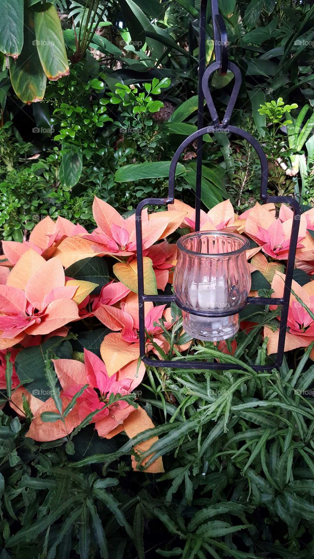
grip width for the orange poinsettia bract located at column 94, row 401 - 10.4cm.
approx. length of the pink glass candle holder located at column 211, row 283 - 10.4cm.
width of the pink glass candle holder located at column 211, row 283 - 7.3cm.
